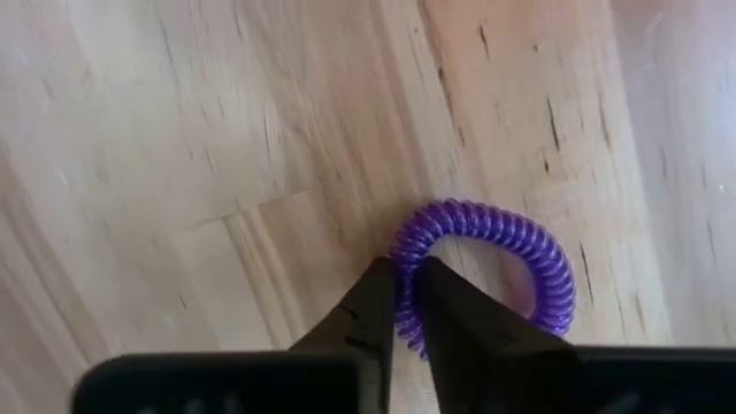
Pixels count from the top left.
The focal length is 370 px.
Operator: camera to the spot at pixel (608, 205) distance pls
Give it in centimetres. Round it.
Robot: 10 cm
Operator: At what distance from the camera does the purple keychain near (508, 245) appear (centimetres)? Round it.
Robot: 10 cm
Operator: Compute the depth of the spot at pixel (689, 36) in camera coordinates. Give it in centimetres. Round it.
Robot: 8 cm
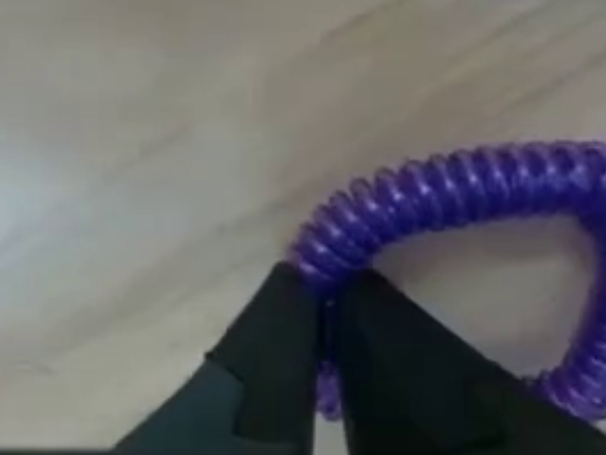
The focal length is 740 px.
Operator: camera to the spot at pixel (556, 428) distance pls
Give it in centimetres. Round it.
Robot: 6 cm
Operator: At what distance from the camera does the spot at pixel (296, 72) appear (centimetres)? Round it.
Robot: 9 cm
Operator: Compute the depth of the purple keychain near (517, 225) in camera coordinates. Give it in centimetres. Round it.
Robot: 10 cm
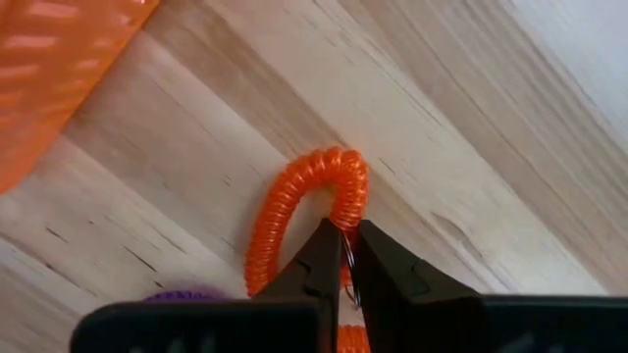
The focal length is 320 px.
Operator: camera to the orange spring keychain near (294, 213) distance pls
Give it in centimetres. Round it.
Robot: 11 cm
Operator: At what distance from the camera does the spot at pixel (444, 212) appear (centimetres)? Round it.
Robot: 11 cm
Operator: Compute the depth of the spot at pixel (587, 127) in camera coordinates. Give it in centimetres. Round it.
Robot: 10 cm
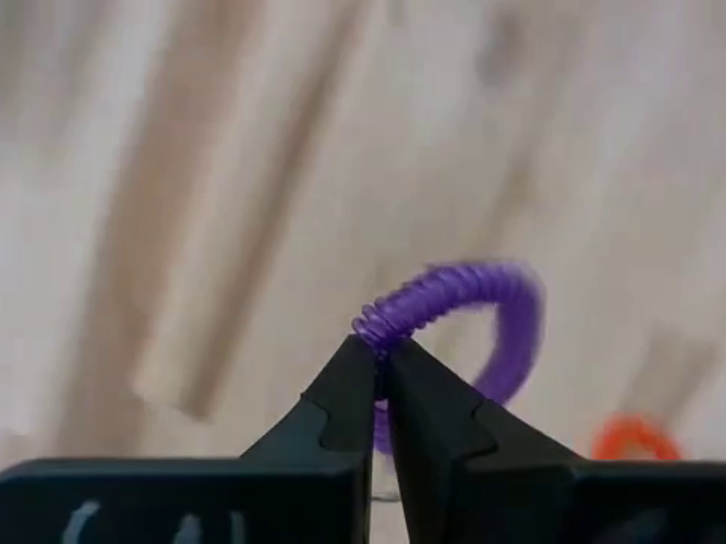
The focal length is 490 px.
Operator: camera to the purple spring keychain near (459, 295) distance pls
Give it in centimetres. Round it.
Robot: 11 cm
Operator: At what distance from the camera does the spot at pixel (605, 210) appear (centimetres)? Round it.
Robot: 24 cm
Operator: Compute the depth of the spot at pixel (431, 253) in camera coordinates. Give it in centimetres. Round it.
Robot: 24 cm
